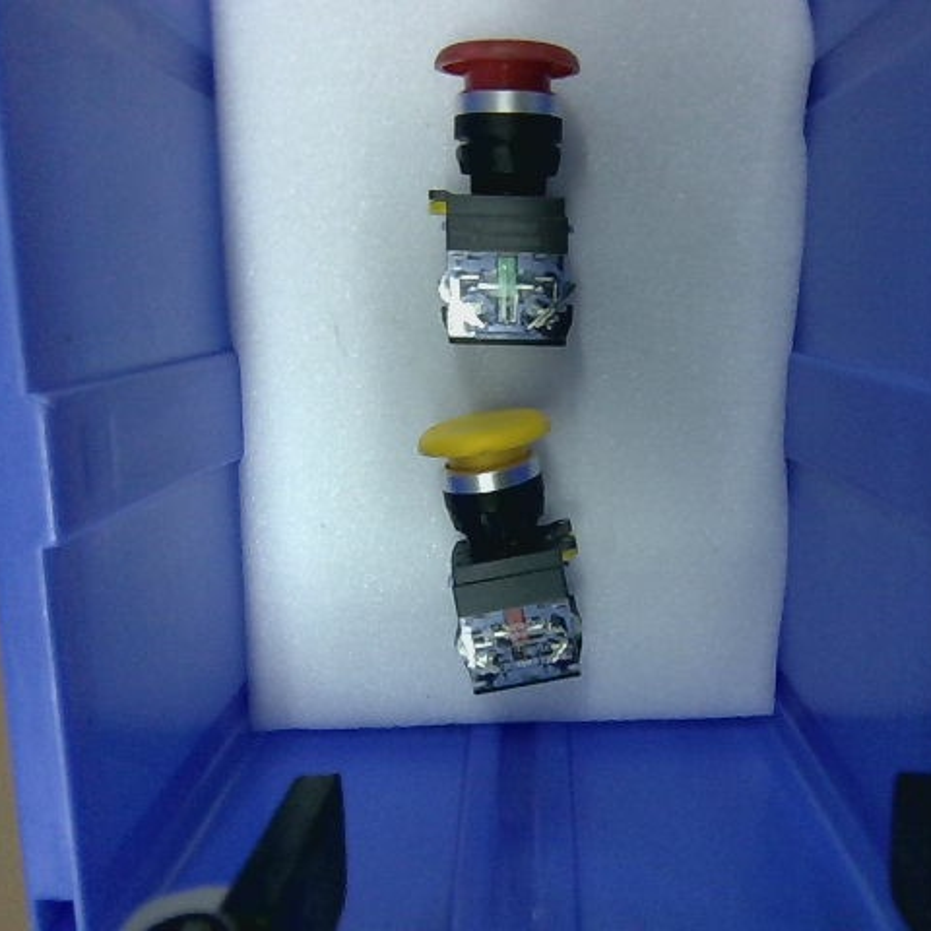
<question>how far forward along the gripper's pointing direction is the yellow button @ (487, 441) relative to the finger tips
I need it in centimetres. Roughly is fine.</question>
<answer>9 centimetres</answer>
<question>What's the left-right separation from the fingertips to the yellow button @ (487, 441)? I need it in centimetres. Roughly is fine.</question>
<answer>Left by 3 centimetres</answer>
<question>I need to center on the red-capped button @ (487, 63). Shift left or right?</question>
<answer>Left</answer>
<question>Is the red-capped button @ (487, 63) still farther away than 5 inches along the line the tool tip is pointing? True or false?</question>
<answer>False</answer>
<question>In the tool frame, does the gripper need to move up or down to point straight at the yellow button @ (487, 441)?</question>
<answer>Up</answer>
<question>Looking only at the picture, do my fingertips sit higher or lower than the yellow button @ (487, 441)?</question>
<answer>Lower</answer>
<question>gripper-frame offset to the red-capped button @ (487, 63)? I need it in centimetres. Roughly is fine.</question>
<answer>Left by 3 centimetres, up by 15 centimetres, forward by 9 centimetres</answer>
